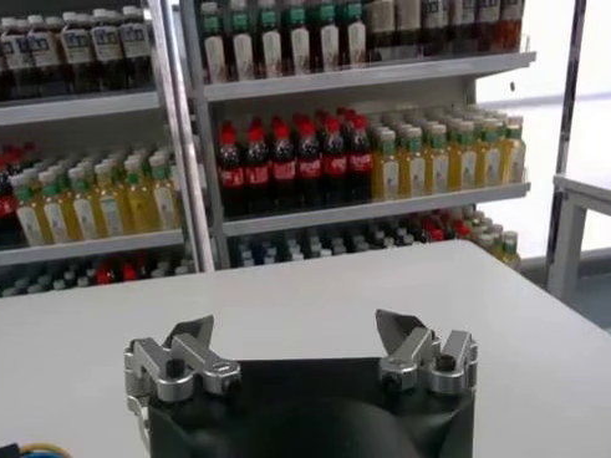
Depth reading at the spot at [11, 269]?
Maybe 4.2 feet.
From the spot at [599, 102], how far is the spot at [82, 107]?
Close to 6.6 feet.
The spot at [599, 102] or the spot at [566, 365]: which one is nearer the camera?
The nearer one is the spot at [566, 365].
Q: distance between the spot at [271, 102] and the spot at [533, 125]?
My estimate is 3.5 feet.
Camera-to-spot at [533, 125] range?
About 5.5 feet from the camera.
